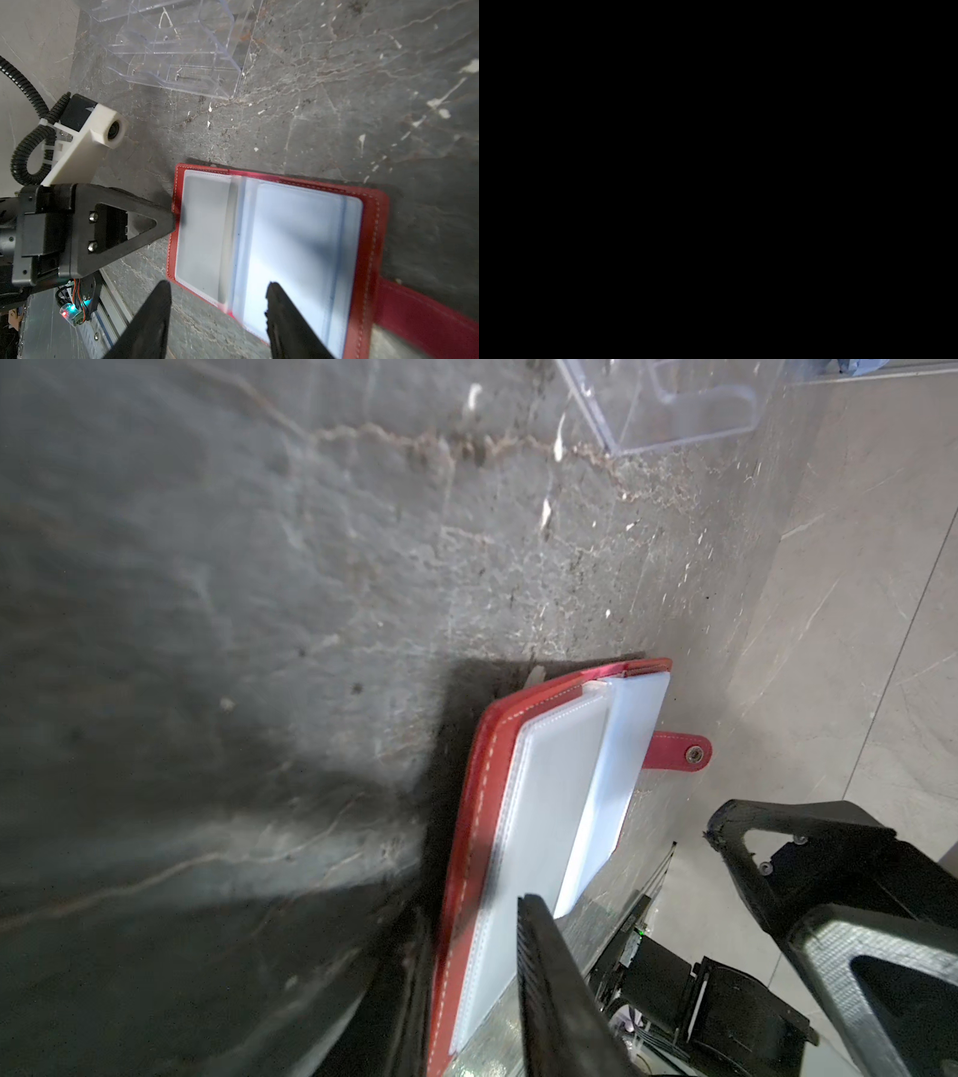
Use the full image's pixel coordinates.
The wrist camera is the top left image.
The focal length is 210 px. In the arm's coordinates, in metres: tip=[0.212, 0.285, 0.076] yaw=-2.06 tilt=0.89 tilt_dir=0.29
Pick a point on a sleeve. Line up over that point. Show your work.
Sleeve: at (296, 236)
Spot straight below the gripper: (273, 261)
Gap right in the image ≈ 0.015 m
Gap up in the image ≈ 0.016 m
Image right, in the arm's axes = (cos(yaw), sin(yaw)) = (cos(-2.06), sin(-2.06)) = (-0.470, -0.883)
Image up, in the arm's axes = (-sin(yaw), cos(yaw)) = (0.883, -0.470)
Move = gap right × image right + gap up × image up = 0.015 × (-0.470, -0.883) + 0.016 × (0.883, -0.470) = (0.007, -0.021) m
Target = tip + move = (0.212, 0.285) + (0.007, -0.021) = (0.219, 0.264) m
Length of the move = √(0.007² + (-0.021)²) = 0.022 m
Lined up before the move (within 0.02 m)? 0.022 ≥ 0.02, so no
